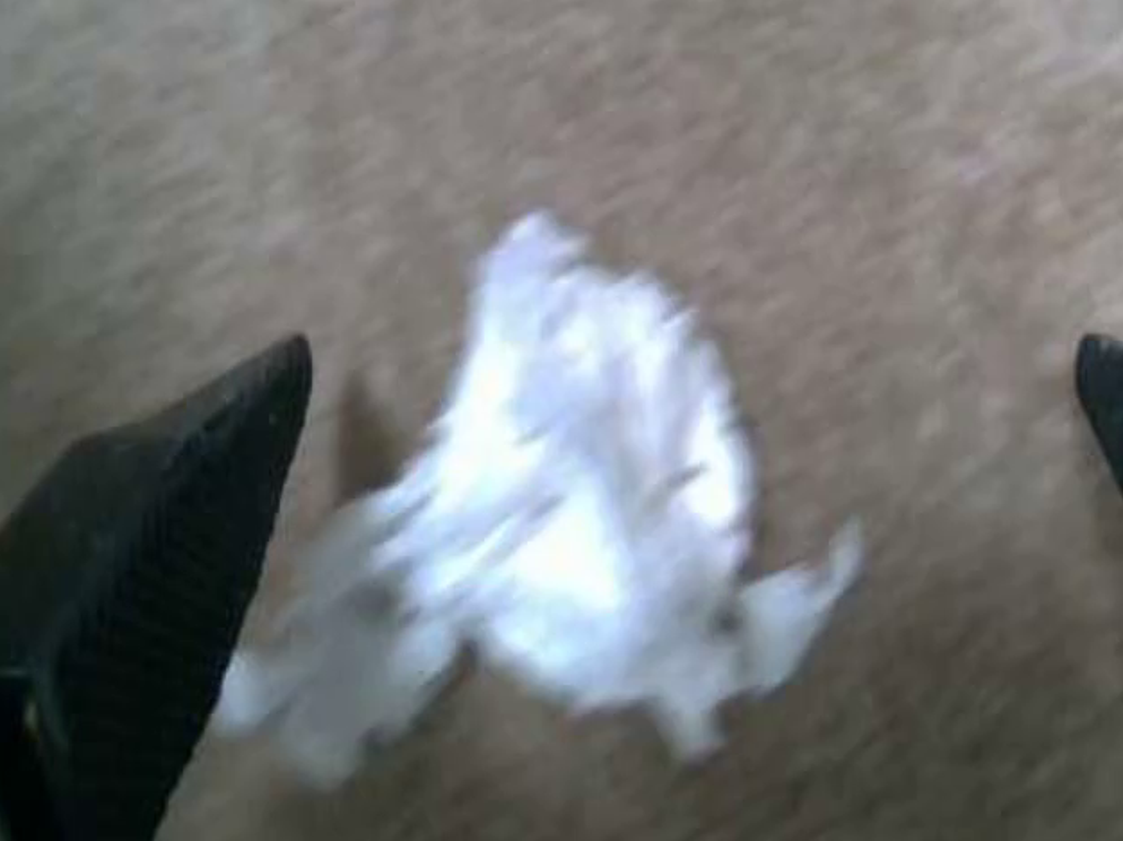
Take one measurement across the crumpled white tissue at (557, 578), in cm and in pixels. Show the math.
Physical size ≈ 5.7 cm
Opposite edges: (394, 478), (748, 695)
Apparent size = √((748 − 394)² + (695 − 478)²) = 415 px
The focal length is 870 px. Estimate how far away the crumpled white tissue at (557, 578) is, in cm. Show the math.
Distance from the camera = focal length × physical size / apparent size = 870 × 5.7 / 415 = 11.9 cm
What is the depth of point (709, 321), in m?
0.133
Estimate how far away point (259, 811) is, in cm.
12.4
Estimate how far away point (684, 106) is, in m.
0.140
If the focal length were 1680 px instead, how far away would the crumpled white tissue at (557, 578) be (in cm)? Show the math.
Distance from the camera = focal length × physical size / apparent size = 1680 × 5.7 / 415 = 23.1 cm
